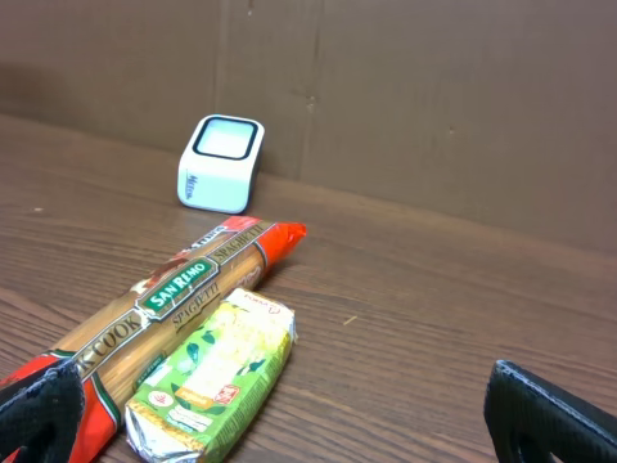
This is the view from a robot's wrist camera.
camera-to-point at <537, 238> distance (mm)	578
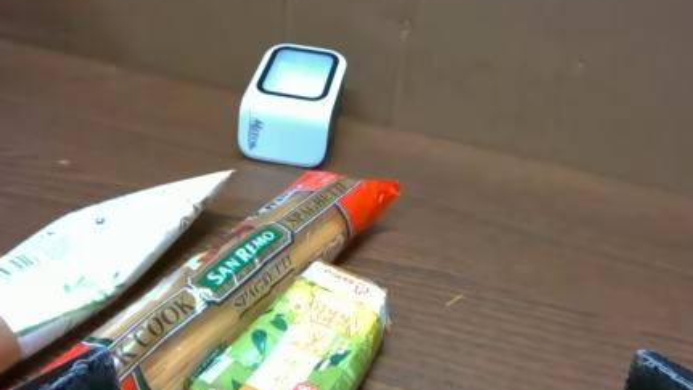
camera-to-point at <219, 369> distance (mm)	267
